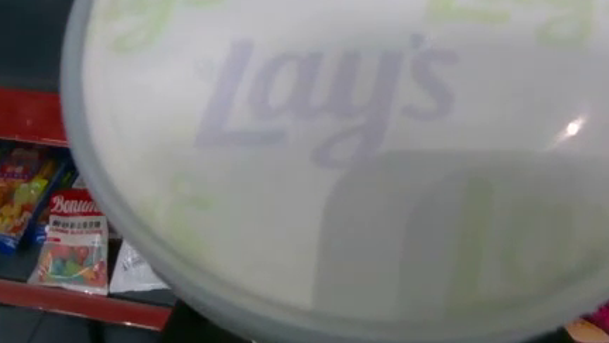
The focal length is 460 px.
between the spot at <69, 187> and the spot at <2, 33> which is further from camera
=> the spot at <69, 187>
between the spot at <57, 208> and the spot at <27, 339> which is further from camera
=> the spot at <27, 339>
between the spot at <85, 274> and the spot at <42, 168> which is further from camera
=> the spot at <42, 168>
